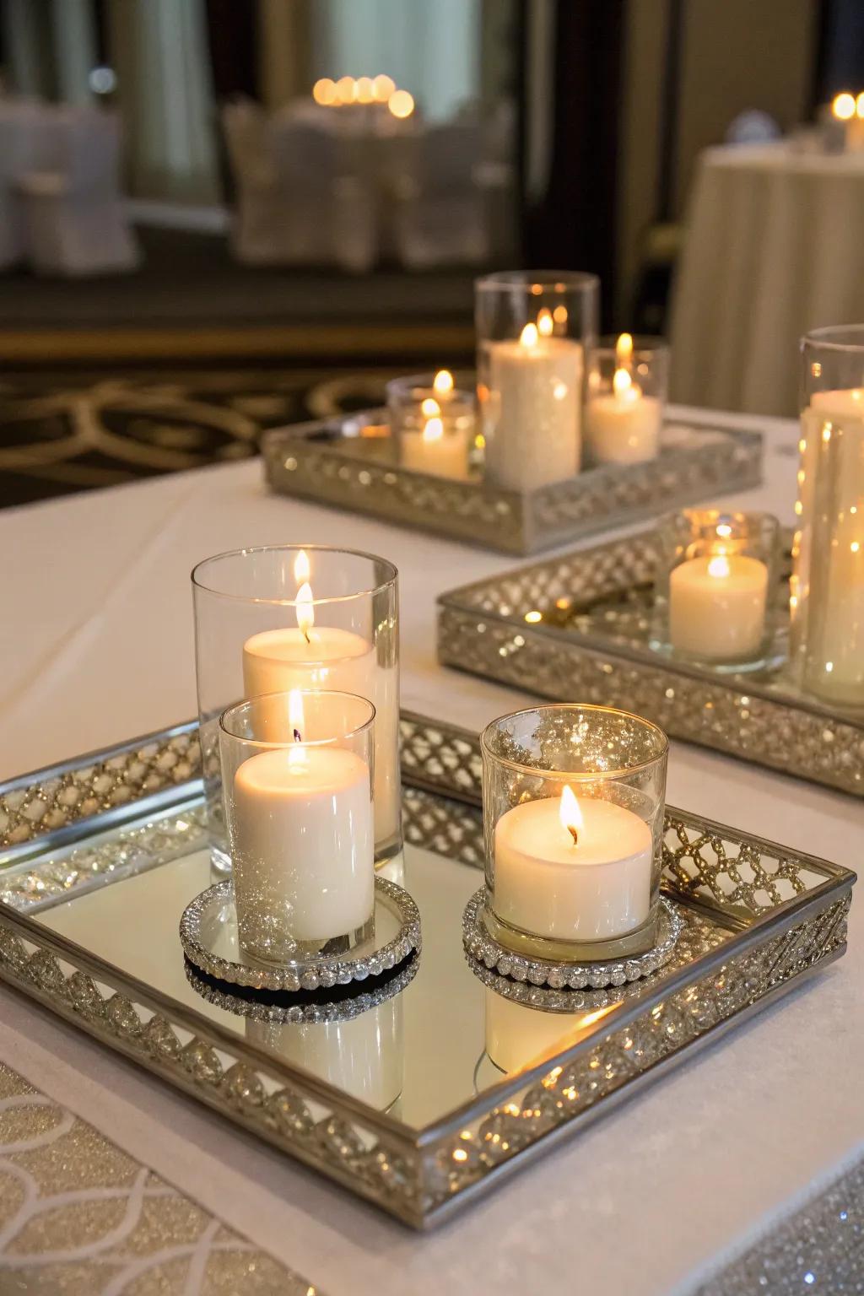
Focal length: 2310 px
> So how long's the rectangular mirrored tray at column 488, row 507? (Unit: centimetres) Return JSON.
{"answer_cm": 35.5}
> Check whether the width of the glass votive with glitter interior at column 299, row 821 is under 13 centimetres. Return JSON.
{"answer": true}
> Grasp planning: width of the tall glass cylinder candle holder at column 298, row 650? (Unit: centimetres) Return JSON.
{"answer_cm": 9.2}
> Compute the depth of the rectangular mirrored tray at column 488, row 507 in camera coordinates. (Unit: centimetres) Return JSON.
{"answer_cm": 158.5}
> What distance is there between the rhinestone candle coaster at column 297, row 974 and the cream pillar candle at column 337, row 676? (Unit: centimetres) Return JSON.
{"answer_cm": 14.5}
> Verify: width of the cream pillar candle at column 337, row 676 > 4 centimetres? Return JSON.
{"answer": true}
